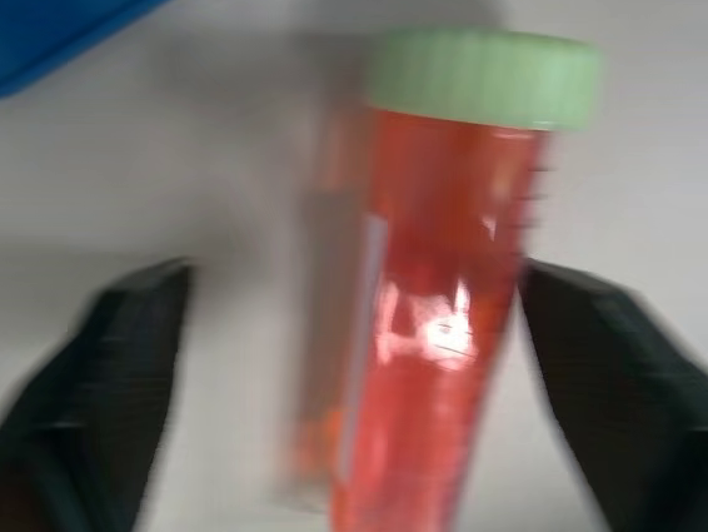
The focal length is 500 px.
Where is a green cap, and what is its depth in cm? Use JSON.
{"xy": [473, 75], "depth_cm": 7.4}
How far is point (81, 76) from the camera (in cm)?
9.2
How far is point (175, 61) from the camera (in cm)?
9.2
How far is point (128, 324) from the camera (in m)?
0.070
